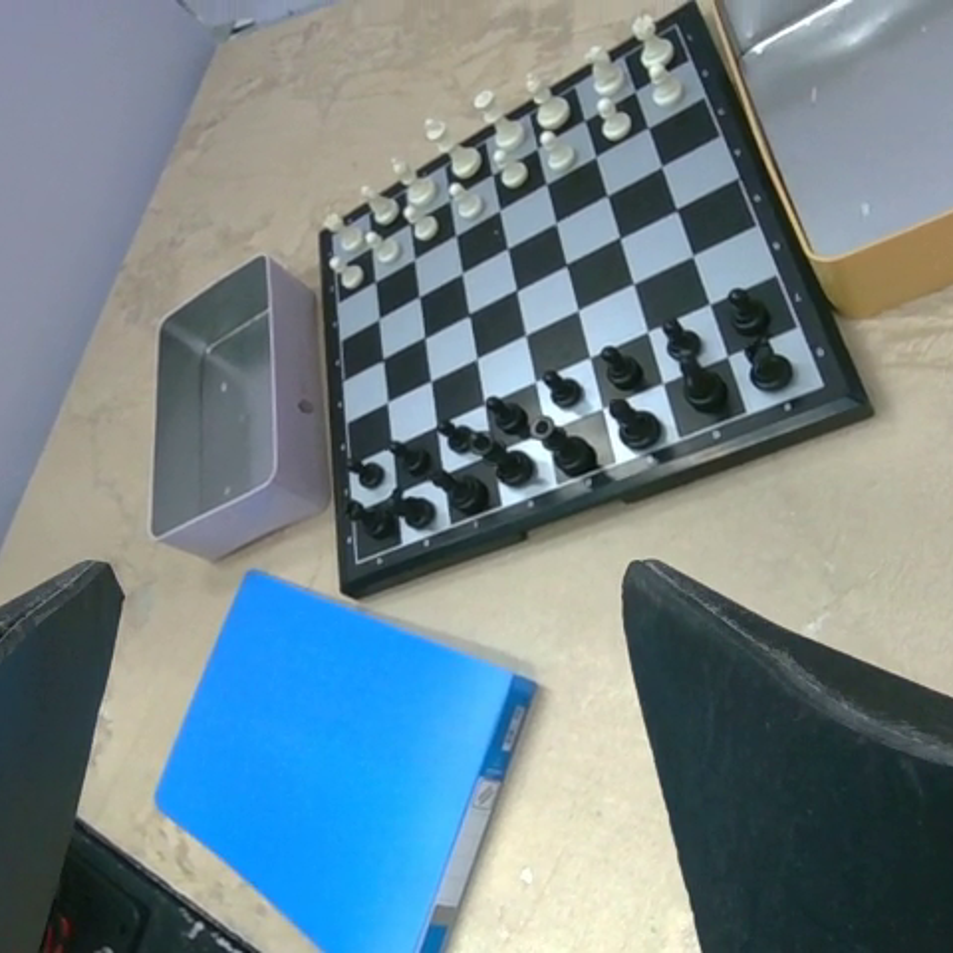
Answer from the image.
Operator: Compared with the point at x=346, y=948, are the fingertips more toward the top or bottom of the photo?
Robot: Top.
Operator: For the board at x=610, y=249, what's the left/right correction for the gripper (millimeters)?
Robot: Right 127 millimeters.
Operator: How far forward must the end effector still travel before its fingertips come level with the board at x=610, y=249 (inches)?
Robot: 12.1 inches.
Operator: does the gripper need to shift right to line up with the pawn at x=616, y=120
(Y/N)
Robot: Y.
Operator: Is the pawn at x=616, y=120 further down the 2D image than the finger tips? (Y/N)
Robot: N.
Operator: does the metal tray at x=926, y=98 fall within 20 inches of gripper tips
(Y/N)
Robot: Y.
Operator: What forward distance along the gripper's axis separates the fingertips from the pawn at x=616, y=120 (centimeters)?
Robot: 38.4 centimeters.
